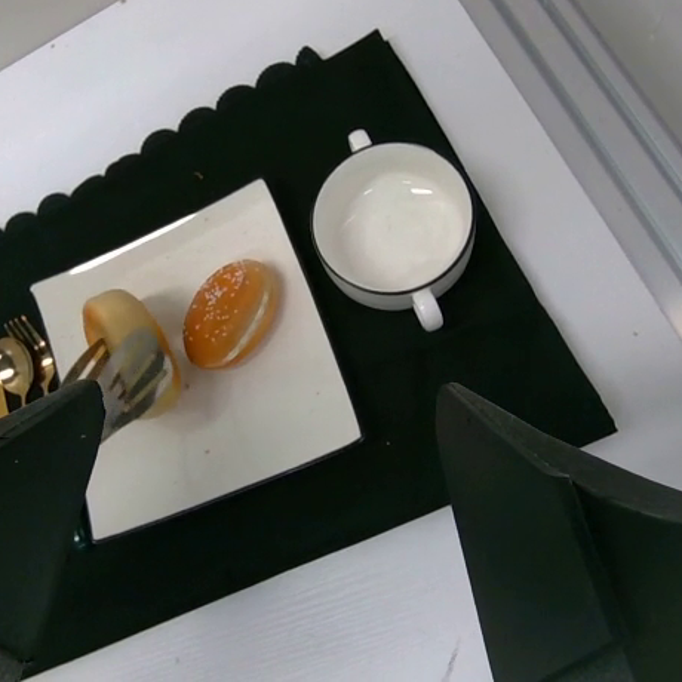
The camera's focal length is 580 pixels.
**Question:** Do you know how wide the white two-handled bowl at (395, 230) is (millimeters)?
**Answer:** 110 mm

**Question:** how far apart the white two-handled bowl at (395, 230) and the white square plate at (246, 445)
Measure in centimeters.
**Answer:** 18.7 cm

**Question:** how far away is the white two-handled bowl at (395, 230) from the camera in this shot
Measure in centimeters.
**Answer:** 42.1 cm

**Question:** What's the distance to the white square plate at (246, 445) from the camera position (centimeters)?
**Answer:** 41.0 cm

